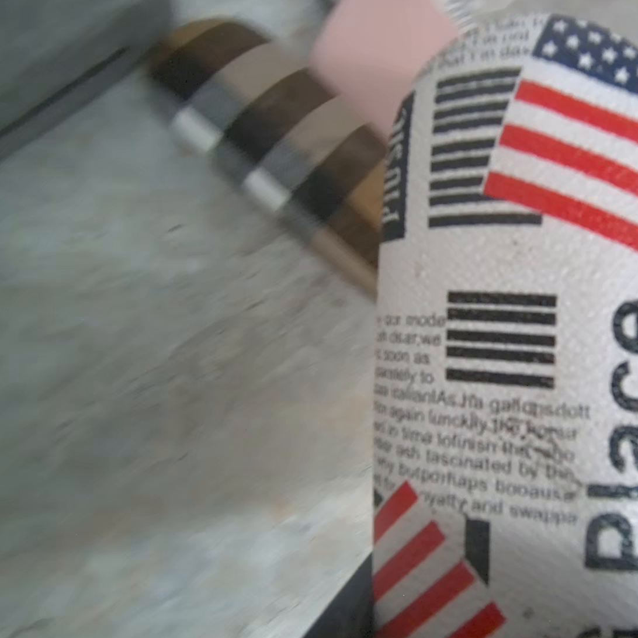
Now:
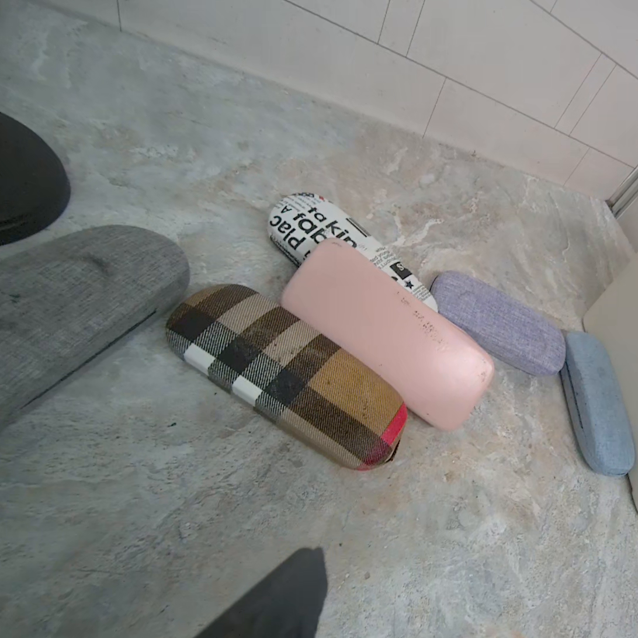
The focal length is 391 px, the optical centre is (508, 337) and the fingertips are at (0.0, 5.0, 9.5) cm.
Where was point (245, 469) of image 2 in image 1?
[274, 300]
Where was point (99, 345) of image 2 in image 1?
[45, 87]
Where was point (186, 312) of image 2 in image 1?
[170, 55]
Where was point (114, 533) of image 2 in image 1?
[115, 358]
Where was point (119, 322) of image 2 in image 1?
[67, 53]
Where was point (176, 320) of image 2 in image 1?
[160, 66]
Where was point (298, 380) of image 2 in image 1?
[337, 187]
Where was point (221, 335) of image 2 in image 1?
[224, 101]
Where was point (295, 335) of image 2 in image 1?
[331, 119]
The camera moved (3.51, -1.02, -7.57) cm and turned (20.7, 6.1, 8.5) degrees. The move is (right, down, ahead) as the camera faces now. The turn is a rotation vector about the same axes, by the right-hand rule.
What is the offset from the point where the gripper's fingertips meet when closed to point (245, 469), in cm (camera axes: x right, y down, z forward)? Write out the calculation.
Match in image 1: (274, 300)
Lens distortion: small
Without the rotation = (274, 300) rotated by (-20.7, -6.1, -8.5) degrees = (207, 490)
Parallax in x = 207 − 245 = -38 px
Pixels from centre = 207 − 508 = -301 px
Depth = (focal length × move right − pixels from centre × move ahead) ÷ parallax = (391 × 3.51 − (-301) × (-7.57)) ÷ (-38) = (1372.41 − 2278.57) ÷ (-38) = -906.16 ÷ (-38) = 23.8 cm
Right of the camera ≈ -15.9 cm
Down from the camera ≈ 7.5 cm
Offset = (right, down, depth) − fingertips = (-15.9, 7.5, 23.8) − (0.0, 5.0, 9.5) = (-15.9, 2.5, 14.3) cm
Between the fingers? no
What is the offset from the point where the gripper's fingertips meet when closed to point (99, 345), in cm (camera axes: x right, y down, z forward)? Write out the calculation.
Match in image 1: (45, 87)
Lens distortion: small
Without the rotation = (45, 87) rotated by (-20.7, -6.1, -8.5) degrees = (-21, 304)
Parallax in x = -21 − 99 = -120 px
Pixels from centre = -21 − 508 = -529 px
Depth = (focal length × move right − pixels from centre × move ahead) ÷ parallax = (391 × 3.51 − (-529) × (-7.57)) ÷ (-120) = (1372.41 − 4004.53) ÷ (-120) = -2632.12 ÷ (-120) = 21.9 cm
Right of the camera = (x − centre x) × depth ÷ focal length = (99 − 508) × 21.9 ÷ 391 = -22.9 cm
Down from the camera = (y − centre y) × depth ÷ focal length = (345 − 337) × 21.9 ÷ 391 = 0.4 cm
Offset = (right, down, depth) − fingertips = (-22.9, 0.4, 21.9) − (0.0, 5.0, 9.5) = (-22.9, -4.6, 12.4) cm
Between the fingers? no
